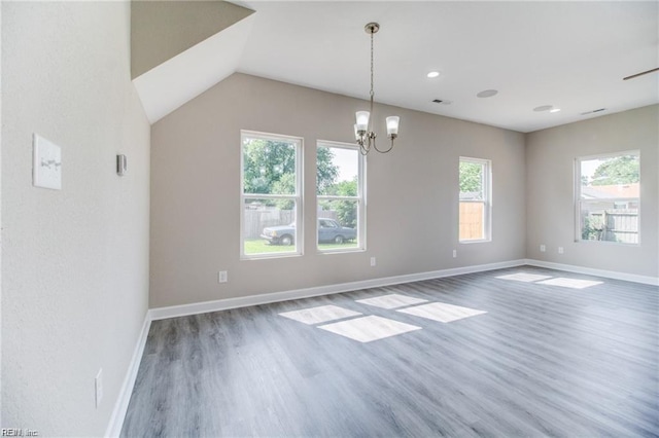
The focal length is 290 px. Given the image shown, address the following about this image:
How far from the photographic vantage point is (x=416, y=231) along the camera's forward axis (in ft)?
16.3

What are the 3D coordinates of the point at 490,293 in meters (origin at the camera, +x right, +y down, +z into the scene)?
(2.33, 1.08, 4.22)

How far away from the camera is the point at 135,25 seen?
1.92 metres

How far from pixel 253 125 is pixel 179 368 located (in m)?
2.73

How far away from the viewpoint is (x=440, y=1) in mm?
2320

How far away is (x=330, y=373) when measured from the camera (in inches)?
84.5

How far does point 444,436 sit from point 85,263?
1894mm

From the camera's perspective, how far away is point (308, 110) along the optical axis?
4020 mm

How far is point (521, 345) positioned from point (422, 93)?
11.0 feet

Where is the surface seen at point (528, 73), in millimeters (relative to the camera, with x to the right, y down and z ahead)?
(2428, -1775, 3553)

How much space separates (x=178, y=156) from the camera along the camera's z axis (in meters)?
3.26

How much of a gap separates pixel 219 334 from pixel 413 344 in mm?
1807

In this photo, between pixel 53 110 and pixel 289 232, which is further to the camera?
pixel 289 232

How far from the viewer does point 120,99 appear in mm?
1669

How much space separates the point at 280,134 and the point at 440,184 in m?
3.00

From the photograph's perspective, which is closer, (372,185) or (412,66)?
(412,66)

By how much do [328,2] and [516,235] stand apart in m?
6.03

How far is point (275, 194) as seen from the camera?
3844mm

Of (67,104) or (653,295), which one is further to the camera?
(653,295)

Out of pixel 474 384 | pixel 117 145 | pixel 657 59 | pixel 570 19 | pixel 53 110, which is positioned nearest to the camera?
pixel 53 110

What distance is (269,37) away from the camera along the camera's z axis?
112 inches

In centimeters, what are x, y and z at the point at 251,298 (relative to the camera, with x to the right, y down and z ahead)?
(-97, 100, 365)

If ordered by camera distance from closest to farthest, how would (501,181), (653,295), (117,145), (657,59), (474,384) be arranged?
(117,145), (474,384), (657,59), (653,295), (501,181)
